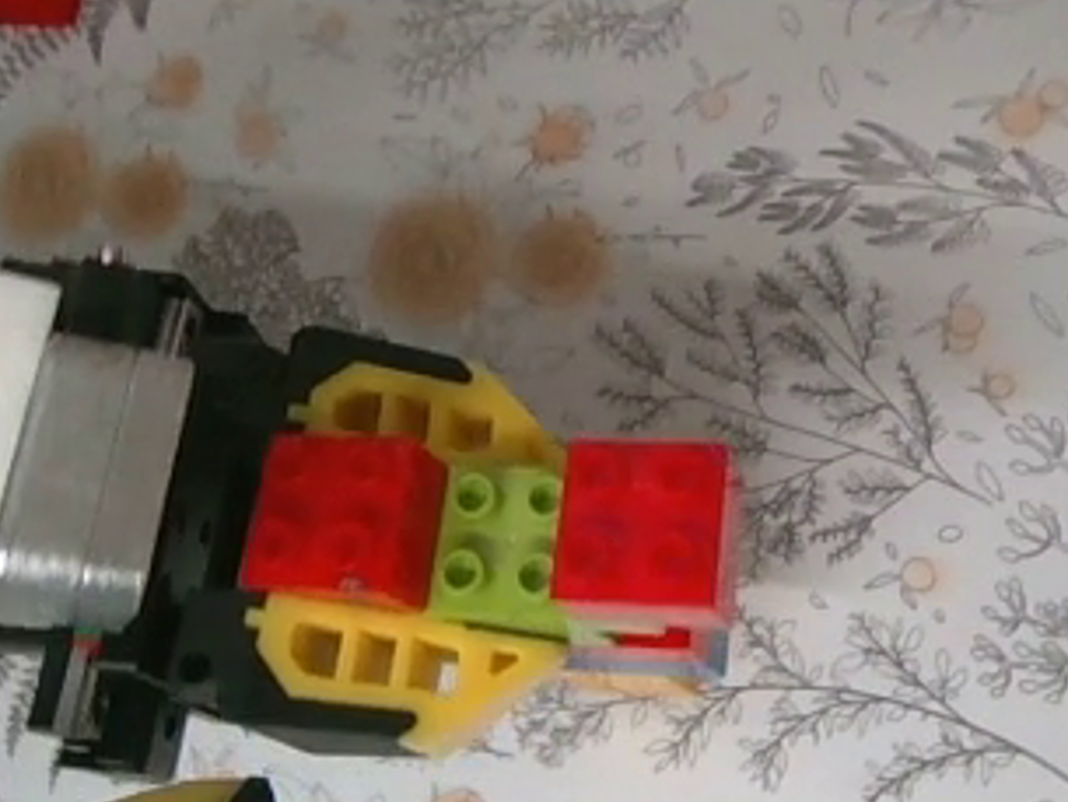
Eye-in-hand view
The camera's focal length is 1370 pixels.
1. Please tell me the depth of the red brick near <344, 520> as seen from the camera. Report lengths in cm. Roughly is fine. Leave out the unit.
27
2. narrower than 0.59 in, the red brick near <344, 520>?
No
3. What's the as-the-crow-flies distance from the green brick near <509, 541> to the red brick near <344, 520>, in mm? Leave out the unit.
33
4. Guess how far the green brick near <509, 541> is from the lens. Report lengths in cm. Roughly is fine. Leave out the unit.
28
